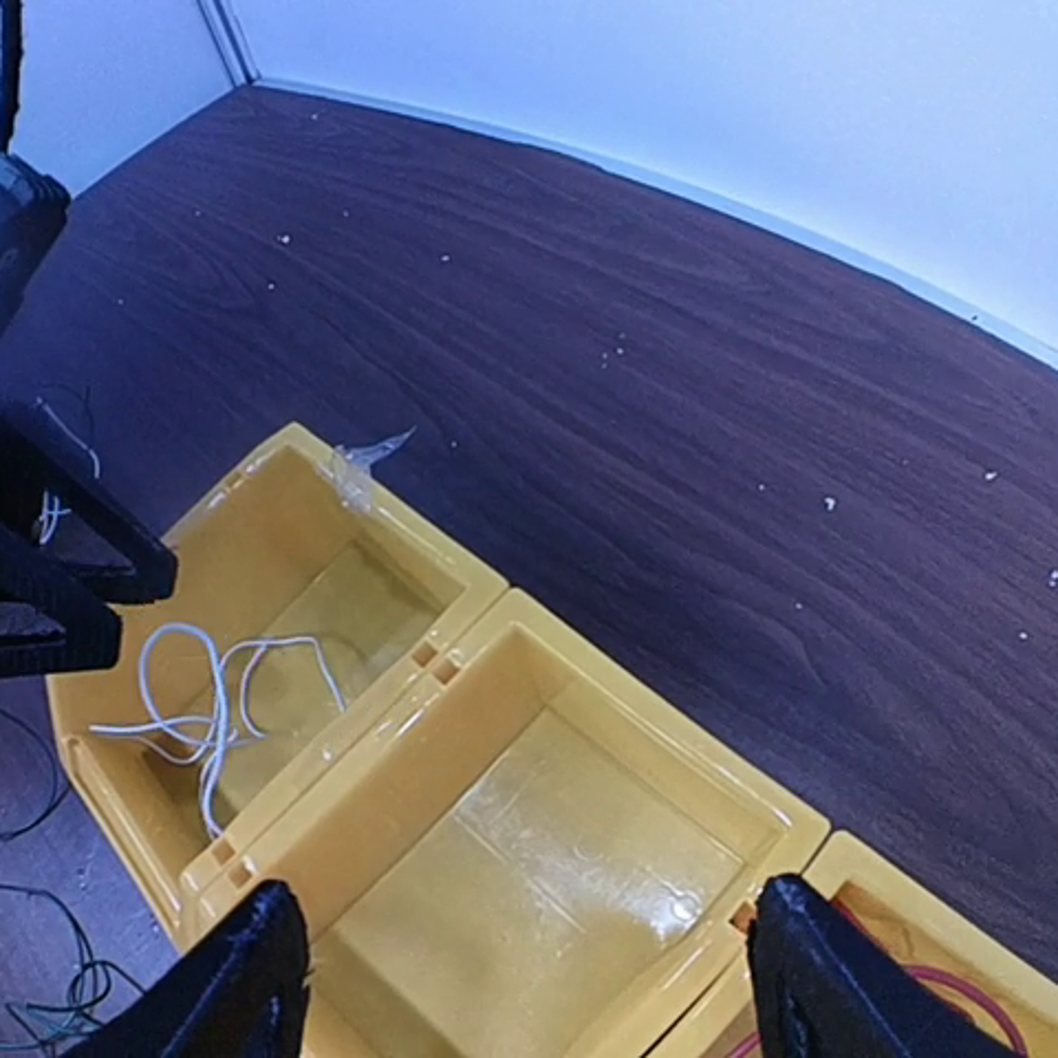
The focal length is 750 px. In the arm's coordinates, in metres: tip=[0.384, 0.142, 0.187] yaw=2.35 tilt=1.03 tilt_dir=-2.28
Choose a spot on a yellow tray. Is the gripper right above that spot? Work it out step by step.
Yellow tray: pixel (278, 560)
Going straight down, the gripper lands at: (600, 956)
Gap right in the image ≈ -0.125 m
Gap up in the image ≈ 0.156 m
Image right, in the arm's axes = (cos(yaw), sin(yaw)) = (cos(2.35), sin(2.35)) = (-0.703, 0.711)
Image up, in the arm's axes = (-sin(yaw), cos(yaw)) = (-0.711, -0.703)
Move = gap right * image right + gap up * image up = -0.125 * (-0.703, 0.711) + 0.156 * (-0.711, -0.703) = (-0.023, -0.199) m
New position = tip + move = (0.384, 0.142) + (-0.023, -0.199) = (0.361, -0.057) m
Distance to move = sqrt((-0.023)^2 + (-0.199)^2) = 0.200 m
Lined up (within 0.02 m)? 0.200 >= 0.02, so no
